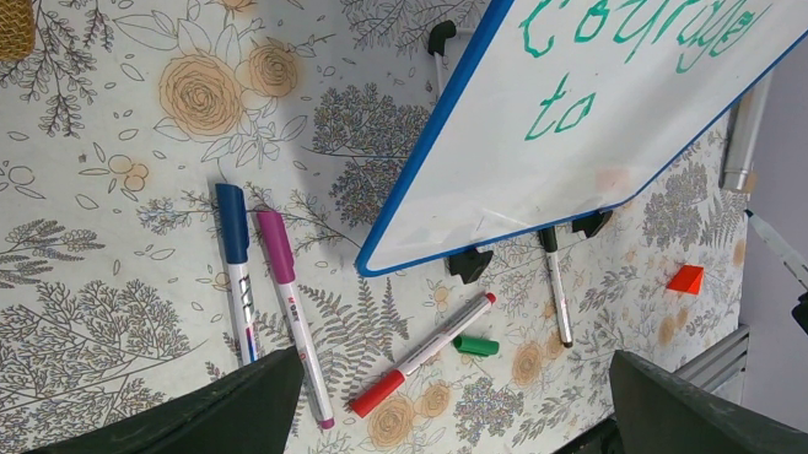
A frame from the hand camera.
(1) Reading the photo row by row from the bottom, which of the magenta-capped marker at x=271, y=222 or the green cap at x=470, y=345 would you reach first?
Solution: the green cap
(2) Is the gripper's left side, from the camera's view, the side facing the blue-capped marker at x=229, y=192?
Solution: yes
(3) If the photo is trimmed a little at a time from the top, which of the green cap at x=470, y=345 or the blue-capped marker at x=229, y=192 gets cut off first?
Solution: the blue-capped marker
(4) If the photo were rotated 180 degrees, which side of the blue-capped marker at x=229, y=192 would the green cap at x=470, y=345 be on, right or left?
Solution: left
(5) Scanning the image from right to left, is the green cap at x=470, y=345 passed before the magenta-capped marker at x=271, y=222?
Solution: yes
